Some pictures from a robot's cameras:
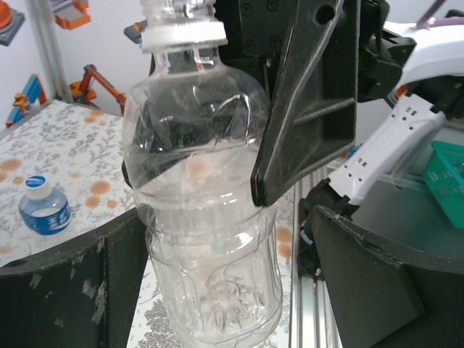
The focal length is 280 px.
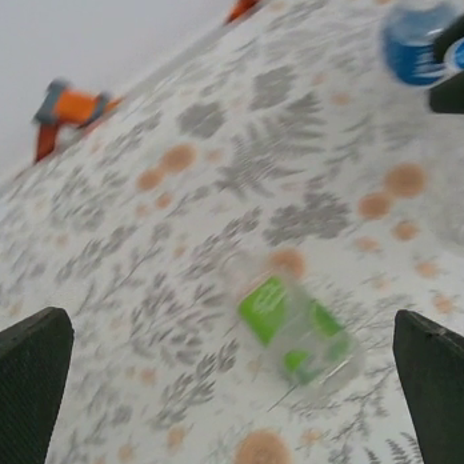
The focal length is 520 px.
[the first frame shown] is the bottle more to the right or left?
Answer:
Left.
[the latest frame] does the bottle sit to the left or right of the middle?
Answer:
Right.
